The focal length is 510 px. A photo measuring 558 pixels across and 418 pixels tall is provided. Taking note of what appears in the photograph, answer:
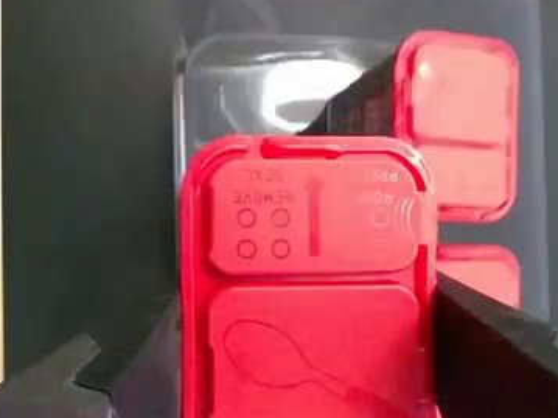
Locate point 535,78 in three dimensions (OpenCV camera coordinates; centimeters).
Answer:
(14.5, -7.4, 29.0)

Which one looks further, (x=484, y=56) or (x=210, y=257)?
(x=484, y=56)

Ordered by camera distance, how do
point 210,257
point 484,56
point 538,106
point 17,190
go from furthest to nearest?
point 538,106, point 17,190, point 484,56, point 210,257

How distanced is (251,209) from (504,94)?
0.446ft

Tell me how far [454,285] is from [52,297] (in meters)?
0.195

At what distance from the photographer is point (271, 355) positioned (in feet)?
0.297

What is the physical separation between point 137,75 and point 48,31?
0.046 m

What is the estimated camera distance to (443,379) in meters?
0.092

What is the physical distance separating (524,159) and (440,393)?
0.231 metres

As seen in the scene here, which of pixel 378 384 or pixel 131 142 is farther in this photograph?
pixel 131 142

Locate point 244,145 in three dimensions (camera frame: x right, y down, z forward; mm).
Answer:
(-6, -12, 92)

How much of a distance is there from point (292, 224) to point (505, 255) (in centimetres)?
12.2

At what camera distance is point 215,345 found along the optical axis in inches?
3.52

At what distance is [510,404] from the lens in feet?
0.237

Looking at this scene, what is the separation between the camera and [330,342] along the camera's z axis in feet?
0.300

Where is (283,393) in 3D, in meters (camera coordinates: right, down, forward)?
(0.001, 0.033, 0.091)

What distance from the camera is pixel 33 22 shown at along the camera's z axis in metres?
0.231

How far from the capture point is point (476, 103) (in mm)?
182

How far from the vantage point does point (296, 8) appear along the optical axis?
0.260 m

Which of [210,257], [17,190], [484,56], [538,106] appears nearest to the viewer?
[210,257]

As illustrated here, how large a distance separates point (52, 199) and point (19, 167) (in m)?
0.021

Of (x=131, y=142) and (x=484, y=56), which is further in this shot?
(x=131, y=142)

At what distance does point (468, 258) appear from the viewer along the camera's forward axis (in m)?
0.179
